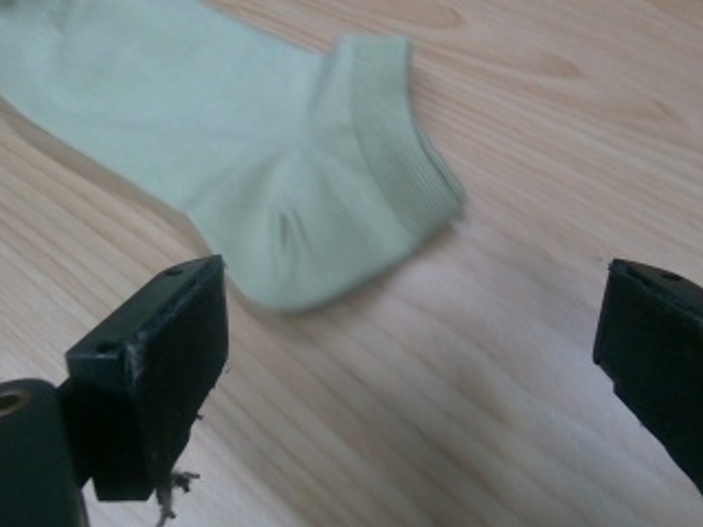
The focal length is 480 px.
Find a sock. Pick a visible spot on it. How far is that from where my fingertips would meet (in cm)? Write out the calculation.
Where the fingertips would meet: pixel (401, 300), depth: about 11.2 cm
Sock: pixel (260, 130), depth: about 17.0 cm
Ahead = object depth - fingertip depth = 17.0 - 11.2 = 5.8 cm
Right of the fingertips: about -4.5 cm
Down from the fingertips: about -5.6 cm
Distance = sqrt(ahead^2 + right^2 + down^2) = sqrt(5.8^2 + (-4.5)^2 + (-5.6)^2) = 9.2 cm
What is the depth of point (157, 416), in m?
0.068
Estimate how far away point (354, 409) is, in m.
0.131
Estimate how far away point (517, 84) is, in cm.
17.5
